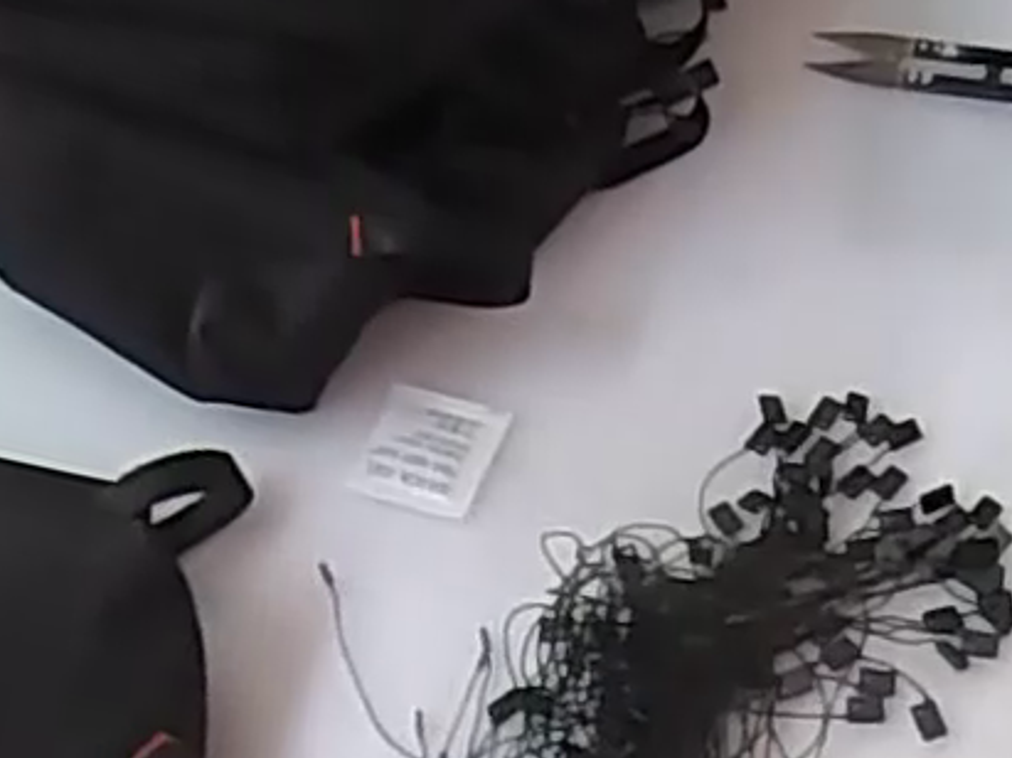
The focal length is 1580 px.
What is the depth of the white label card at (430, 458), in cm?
47.7
